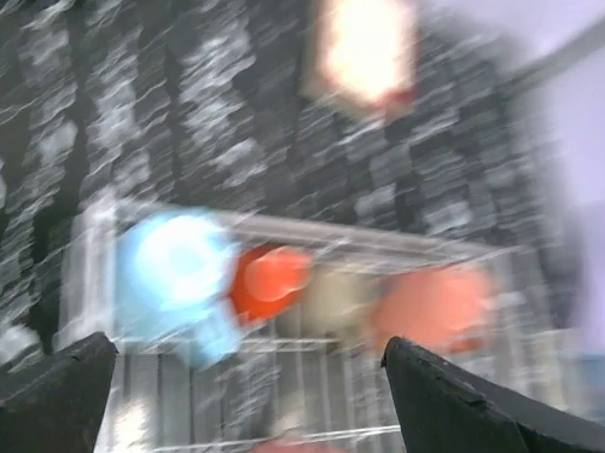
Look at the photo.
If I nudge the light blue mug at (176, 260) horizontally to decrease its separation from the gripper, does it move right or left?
right
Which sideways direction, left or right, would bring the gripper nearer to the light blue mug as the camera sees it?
left
